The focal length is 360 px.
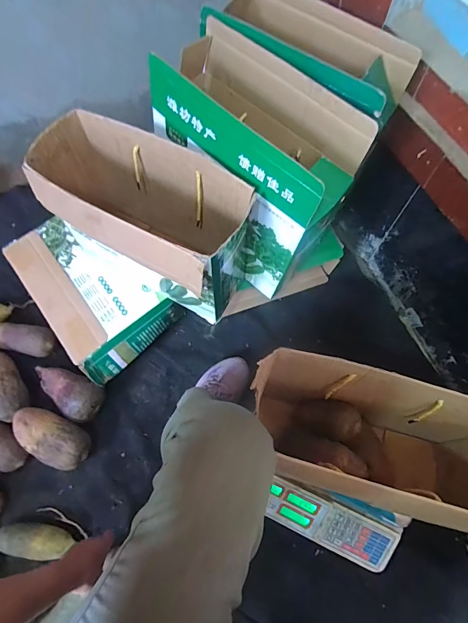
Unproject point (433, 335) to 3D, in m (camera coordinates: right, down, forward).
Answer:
(0.454, 0.055, 0.824)

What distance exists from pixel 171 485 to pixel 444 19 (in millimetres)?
814

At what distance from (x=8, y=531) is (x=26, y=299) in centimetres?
50.3

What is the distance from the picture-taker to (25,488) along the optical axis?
0.68 meters

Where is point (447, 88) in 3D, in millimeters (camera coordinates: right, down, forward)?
(339, -354, 592)

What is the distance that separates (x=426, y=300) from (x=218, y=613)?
0.72 meters

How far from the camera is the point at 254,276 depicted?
0.78 metres

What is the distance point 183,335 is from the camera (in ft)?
2.81

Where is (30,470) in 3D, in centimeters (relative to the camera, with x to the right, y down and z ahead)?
(-40.5, 31.7, 68.3)

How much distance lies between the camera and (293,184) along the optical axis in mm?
523

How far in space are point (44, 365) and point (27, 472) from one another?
224 millimetres

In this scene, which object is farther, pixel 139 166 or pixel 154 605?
pixel 139 166

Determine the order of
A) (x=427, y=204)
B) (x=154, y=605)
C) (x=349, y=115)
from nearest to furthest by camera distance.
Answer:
(x=154, y=605) → (x=349, y=115) → (x=427, y=204)

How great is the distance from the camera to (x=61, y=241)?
2.724 ft

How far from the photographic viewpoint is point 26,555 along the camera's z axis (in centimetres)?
60.3

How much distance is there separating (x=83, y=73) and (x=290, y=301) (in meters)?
0.79

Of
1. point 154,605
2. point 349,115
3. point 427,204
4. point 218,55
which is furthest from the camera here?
point 427,204

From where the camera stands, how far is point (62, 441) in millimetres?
667

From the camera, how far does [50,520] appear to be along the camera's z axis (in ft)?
2.12

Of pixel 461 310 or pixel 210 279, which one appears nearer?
pixel 210 279

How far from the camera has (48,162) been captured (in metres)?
0.60

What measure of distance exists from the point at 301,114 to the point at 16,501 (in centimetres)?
87.7

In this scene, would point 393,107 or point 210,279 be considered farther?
point 393,107
